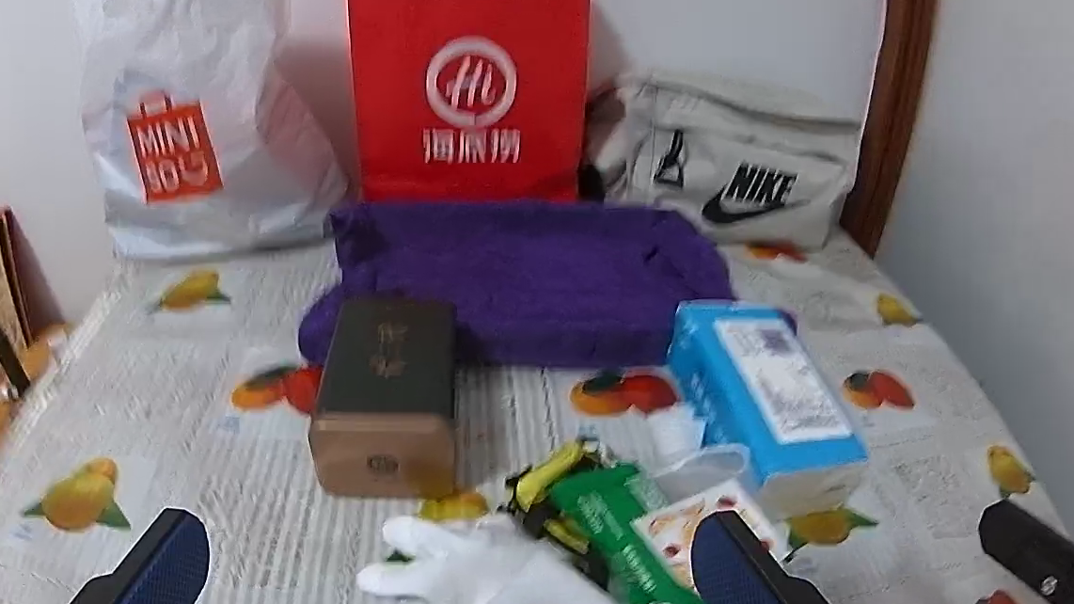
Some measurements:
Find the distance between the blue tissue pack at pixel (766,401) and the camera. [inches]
12.6
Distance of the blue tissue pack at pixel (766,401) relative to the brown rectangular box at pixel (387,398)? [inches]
9.0
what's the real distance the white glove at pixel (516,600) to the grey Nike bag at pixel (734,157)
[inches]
20.0
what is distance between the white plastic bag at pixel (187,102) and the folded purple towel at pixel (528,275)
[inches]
13.4
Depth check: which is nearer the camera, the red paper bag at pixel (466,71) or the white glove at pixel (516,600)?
white glove
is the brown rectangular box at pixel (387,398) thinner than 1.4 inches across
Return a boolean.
False
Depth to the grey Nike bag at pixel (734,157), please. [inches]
21.0
